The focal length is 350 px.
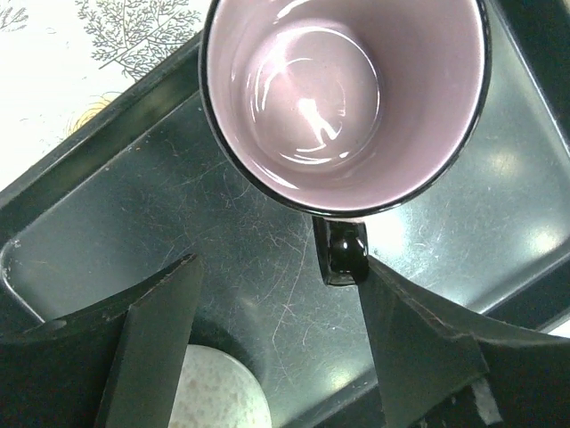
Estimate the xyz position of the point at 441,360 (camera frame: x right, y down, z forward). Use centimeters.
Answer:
(3.4, 3.1, 7.5)

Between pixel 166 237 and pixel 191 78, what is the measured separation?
88 millimetres

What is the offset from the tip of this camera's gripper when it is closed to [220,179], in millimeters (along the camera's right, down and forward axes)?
(-33, -40, 44)

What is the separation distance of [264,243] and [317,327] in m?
0.064

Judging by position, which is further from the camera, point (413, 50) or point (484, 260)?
point (484, 260)

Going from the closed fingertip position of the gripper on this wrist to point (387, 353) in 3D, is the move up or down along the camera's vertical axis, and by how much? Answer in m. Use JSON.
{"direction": "down", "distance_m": 0.025}

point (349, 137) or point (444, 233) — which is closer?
point (349, 137)

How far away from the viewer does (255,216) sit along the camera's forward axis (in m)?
0.199

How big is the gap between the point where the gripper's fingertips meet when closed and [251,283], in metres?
0.065

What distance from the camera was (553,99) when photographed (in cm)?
19.0

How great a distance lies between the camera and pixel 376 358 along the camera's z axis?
126 mm

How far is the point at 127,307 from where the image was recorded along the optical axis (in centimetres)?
8.8

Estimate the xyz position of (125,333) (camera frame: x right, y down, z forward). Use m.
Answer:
(-0.038, 0.027, 0.081)

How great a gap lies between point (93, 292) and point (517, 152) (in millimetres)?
261

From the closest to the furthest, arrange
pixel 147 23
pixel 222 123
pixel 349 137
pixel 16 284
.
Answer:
pixel 222 123 < pixel 349 137 < pixel 147 23 < pixel 16 284

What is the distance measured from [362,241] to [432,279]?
110 mm

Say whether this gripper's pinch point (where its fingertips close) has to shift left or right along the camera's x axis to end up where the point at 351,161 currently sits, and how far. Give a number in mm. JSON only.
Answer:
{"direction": "right", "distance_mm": 30}

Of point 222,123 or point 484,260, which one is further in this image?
point 484,260

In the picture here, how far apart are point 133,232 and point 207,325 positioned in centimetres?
7.1

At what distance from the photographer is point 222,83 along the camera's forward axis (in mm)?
111

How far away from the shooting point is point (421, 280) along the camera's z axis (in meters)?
0.214

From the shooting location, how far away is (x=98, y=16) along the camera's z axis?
0.172 metres

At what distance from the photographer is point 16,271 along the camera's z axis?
0.197 m

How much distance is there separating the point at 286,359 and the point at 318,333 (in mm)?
27

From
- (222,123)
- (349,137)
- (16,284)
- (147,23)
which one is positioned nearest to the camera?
(222,123)

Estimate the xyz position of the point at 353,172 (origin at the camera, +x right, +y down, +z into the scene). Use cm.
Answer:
(2.5, -1.8, 13.4)

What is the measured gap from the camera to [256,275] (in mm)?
207
